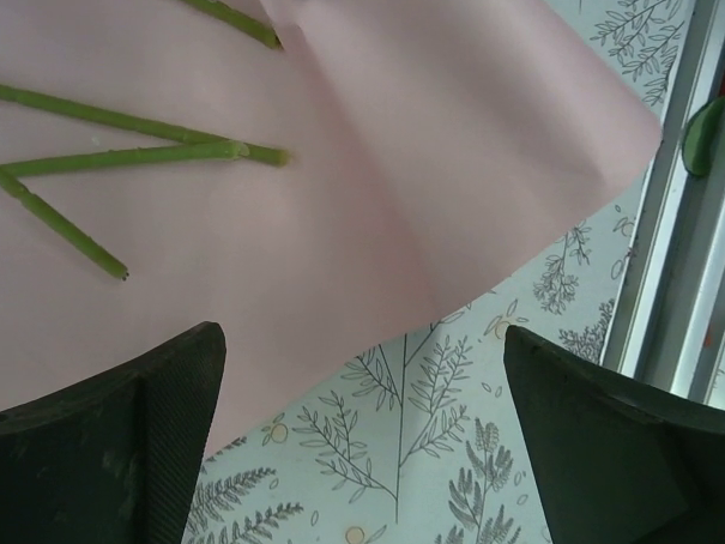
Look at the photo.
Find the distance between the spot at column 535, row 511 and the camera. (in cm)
It's about 20.1 centimeters away.
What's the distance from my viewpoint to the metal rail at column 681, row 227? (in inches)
7.5 inches, roughly.
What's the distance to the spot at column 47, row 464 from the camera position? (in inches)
Estimated at 2.6 inches.
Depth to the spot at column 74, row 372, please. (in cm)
Roughly 17.7 centimeters.
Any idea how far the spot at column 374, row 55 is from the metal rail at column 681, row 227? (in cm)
I'd say 14.1 centimeters.
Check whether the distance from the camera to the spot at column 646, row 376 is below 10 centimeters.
No.
